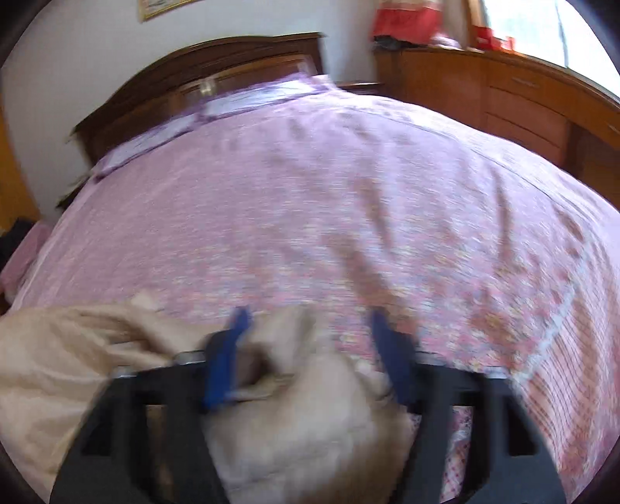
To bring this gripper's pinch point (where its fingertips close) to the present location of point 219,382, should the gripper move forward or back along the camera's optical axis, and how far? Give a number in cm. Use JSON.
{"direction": "back", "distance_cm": 6.0}

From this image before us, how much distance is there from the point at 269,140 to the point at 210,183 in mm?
213

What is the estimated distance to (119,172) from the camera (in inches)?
33.30

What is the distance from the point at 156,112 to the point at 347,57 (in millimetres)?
1574

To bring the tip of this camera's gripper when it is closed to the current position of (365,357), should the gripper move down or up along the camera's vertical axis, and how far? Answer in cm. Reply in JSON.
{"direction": "down", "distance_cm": 2.5}

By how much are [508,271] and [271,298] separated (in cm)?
19.3

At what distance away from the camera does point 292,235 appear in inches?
8.99

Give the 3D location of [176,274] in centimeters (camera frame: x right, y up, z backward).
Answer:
(-13.7, -2.1, -22.1)

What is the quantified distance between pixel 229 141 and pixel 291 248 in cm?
54.5

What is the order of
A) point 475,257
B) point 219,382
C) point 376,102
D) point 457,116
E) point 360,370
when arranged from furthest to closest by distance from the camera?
point 457,116 > point 376,102 > point 475,257 > point 360,370 > point 219,382

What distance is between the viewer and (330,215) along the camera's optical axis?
24.3cm

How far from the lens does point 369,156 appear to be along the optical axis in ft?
1.124

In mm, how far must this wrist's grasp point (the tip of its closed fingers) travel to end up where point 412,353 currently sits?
65

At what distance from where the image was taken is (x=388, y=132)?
0.429m

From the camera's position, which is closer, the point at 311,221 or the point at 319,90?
the point at 311,221

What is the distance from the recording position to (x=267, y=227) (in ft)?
0.816

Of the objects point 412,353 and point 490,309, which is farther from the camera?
point 490,309

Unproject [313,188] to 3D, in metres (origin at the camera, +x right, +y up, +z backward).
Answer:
(0.006, 0.084, -0.296)

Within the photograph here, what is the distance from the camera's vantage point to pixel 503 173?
25.6 cm

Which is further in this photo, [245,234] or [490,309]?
[245,234]

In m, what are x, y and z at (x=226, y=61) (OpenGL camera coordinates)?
(-0.587, 1.385, -1.224)

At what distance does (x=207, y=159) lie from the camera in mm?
522

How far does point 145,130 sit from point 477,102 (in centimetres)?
217.0

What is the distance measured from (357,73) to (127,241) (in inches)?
84.44

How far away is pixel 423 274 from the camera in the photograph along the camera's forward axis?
0.161 meters

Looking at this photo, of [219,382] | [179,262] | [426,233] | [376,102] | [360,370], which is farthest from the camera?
[376,102]

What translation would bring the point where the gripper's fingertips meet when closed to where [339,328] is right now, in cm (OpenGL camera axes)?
(1.8, -1.0, -1.7)
